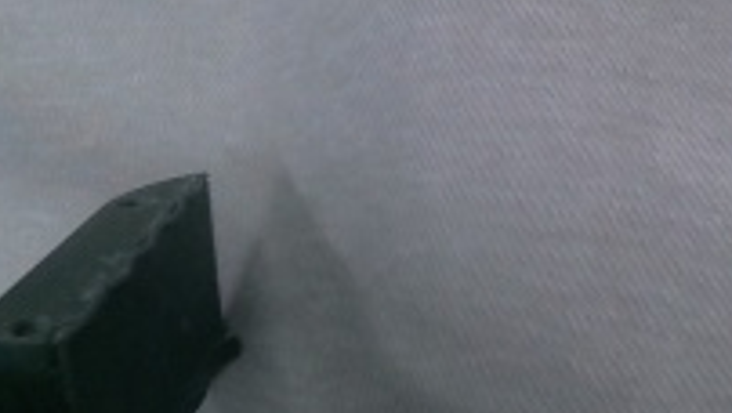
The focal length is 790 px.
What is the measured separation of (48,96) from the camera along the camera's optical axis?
113mm

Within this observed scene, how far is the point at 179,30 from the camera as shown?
10.8cm

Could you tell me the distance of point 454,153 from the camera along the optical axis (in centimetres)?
7.9

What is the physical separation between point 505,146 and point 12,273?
0.074m

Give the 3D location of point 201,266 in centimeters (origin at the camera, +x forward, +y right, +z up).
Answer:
(8.6, -1.7, -0.6)

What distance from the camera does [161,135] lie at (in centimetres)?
10.6

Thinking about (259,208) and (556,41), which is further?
(259,208)

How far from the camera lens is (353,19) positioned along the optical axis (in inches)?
3.70

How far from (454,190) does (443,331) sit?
14 millimetres

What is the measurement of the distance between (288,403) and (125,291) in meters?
0.024

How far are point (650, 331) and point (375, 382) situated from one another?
2.8 centimetres

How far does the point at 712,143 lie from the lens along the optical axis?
0.062m

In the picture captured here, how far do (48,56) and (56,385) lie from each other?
0.216ft

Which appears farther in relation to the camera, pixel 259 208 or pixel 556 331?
pixel 259 208

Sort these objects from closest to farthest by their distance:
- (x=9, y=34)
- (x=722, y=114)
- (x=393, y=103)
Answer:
(x=722, y=114), (x=393, y=103), (x=9, y=34)

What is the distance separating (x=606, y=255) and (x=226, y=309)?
50 mm

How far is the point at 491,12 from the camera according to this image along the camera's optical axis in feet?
0.263

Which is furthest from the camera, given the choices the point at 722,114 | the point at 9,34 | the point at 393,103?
the point at 9,34

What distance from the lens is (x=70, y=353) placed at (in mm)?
63

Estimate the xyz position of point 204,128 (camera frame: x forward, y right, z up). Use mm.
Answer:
(103, -20, 10)

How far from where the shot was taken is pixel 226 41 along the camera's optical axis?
0.103 m

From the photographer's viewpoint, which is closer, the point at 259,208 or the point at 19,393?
the point at 19,393

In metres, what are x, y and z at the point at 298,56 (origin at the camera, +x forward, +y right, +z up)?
(0.093, -0.008, 0.018)
